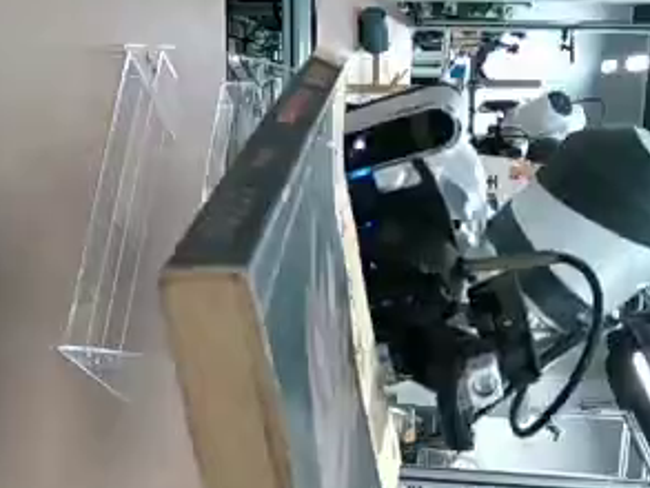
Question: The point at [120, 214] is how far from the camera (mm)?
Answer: 849 mm

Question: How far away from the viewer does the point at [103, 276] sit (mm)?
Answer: 811 mm

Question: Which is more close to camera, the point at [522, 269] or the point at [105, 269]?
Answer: the point at [522, 269]

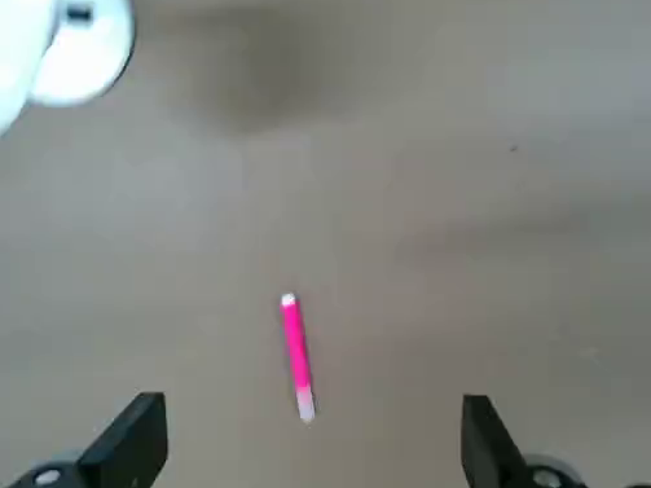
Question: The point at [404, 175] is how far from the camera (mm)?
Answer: 486 mm

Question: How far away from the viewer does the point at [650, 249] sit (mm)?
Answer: 486 mm

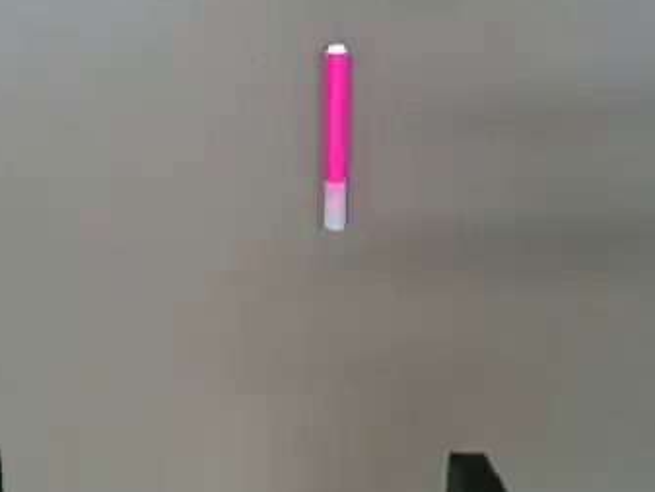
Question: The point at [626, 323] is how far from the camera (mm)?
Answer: 600 mm

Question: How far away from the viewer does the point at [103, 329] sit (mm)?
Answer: 587 mm

